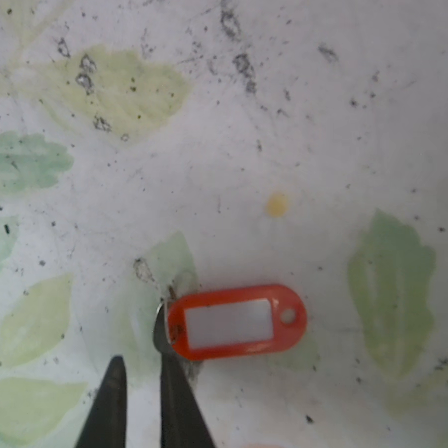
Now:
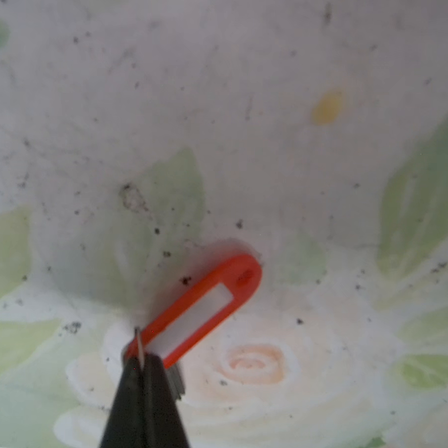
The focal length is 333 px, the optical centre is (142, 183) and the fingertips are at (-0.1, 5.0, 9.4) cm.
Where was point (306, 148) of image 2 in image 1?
[268, 234]
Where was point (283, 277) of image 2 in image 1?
[277, 359]
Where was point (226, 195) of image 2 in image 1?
[213, 271]
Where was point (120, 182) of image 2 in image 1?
[134, 256]
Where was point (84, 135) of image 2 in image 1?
[111, 222]
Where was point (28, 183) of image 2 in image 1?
[74, 255]
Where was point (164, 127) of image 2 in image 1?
[162, 217]
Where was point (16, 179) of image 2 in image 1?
[66, 251]
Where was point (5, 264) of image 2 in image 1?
[50, 322]
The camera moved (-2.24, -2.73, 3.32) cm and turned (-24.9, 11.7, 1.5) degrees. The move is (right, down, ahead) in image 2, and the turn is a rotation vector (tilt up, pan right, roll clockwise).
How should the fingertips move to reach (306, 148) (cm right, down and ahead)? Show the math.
Same point in image 1: (268, 234)
Lens distortion: small
Corrected for the turn = (268, 234) rotated by (24.9, -11.7, -1.5) degrees = (196, 85)
Disparity in x = 196 - 306 = -110 px
Pixels from centre = 196 - 142 = 54 px
Depth = (focal length × move right - pixels from centre × move ahead) / disparity = (333 × (-2.24) - 54 × 3.32) / (-110) = (-745.92 - 179.28) / (-110) = -925.2 / (-110) = 8.4 cm
Right of the camera = (x - centre x) × depth / focal length = (306 - 142) × 8.4 / 333 = 4.1 cm
Down from the camera = (y - centre y) × depth / focal length = (148 - 183) × 8.4 / 333 = -0.9 cm
From the fingertips = (right, down, depth) - fingertips = (4.1, -0.9, 8.4) - (-0.1, 5.0, 9.4) = (4.2, -5.9, -1.0) cm
If I closed now, would that point be between the fingertips? no
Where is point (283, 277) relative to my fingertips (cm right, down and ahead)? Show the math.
Same point in image 1: (277, 359)
Lens distortion: small
Corrected for the turn = (277, 359) rotated by (24.9, -11.7, -1.5) degrees = (194, 193)
Disparity in x = 194 - 283 = -89 px
Pixels from centre = 194 - 142 = 52 px
Depth = (focal length × move right - pixels from centre × move ahead) / disparity = (333 × (-2.24) - 52 × 3.32) / (-89) = (-745.92 - 172.64) / (-89) = -918.56 / (-89) = 10.3 cm
Right of the camera ≈ 4.4 cm
Down from the camera ≈ 2.7 cm
From the fingertips = (right, down, depth) - fingertips = (4.4, 2.7, 10.3) - (-0.1, 5.0, 9.4) = (4.5, -2.3, 0.9) cm
If I closed now, would that point be between the fingertips? no
